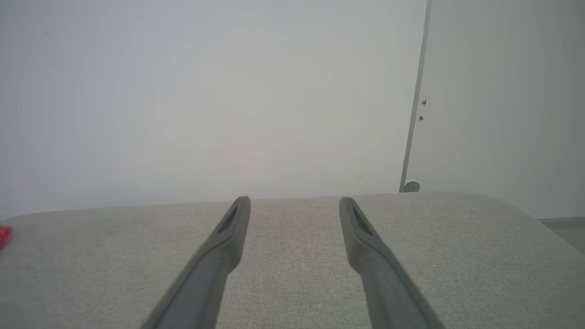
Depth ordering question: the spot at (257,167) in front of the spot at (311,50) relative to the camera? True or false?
False
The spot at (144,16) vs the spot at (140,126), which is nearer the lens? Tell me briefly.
The spot at (144,16) is nearer the lens.
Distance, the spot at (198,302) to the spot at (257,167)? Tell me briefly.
Around 50.7 cm.
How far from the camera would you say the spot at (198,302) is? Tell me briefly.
Close to 6.4 cm.
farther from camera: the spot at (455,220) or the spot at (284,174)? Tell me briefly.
The spot at (284,174) is further.
